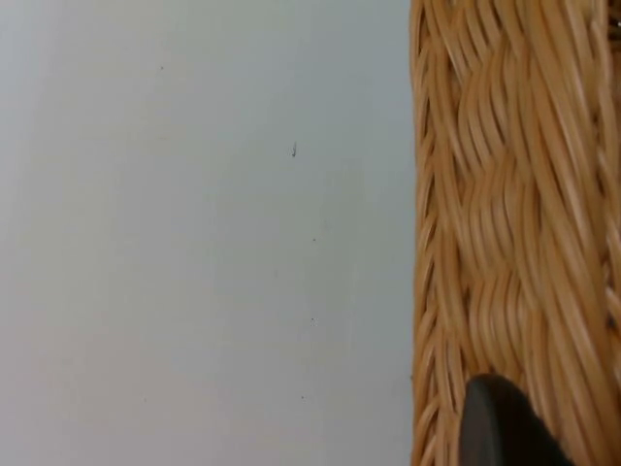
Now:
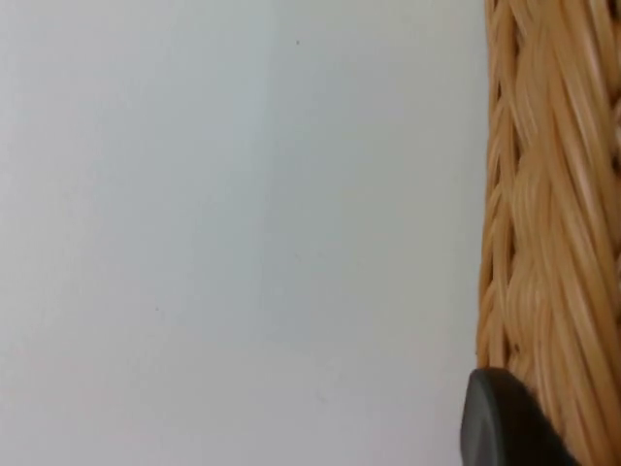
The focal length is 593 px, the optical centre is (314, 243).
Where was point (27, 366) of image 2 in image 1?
out of view
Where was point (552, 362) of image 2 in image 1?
moved
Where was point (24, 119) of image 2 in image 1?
out of view
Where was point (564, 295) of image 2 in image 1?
moved
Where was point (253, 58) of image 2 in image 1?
out of view
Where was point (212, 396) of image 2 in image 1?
out of view
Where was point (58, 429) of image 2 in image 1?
out of view
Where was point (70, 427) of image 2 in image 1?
out of view
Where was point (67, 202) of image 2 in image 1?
out of view
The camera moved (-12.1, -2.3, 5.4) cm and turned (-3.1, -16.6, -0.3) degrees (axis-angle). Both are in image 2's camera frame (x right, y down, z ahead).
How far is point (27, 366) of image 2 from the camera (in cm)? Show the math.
Match in image 1: out of view, so can't triangulate
Depth ≈ 15.1 cm
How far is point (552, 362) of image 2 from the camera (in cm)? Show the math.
Match in image 1: it moved, so can't triangulate
Depth ≈ 10.5 cm
